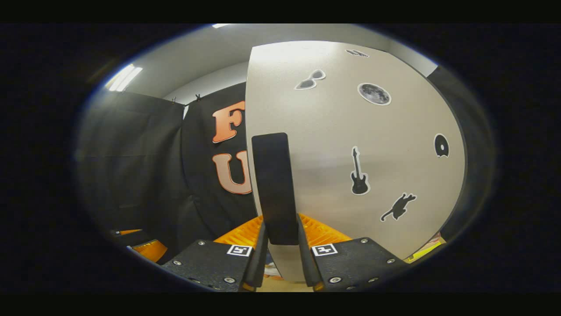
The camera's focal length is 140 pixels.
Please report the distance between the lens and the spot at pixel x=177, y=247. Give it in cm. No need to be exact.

Estimated at 72 cm.

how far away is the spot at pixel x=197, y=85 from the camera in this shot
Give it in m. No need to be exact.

Depth: 1.13 m.

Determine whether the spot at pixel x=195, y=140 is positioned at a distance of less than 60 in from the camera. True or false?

true

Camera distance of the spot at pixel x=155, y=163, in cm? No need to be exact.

77 cm from the camera.

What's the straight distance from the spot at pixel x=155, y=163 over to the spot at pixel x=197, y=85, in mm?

Looks like 1067 mm.

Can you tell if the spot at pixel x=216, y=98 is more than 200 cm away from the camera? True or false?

false

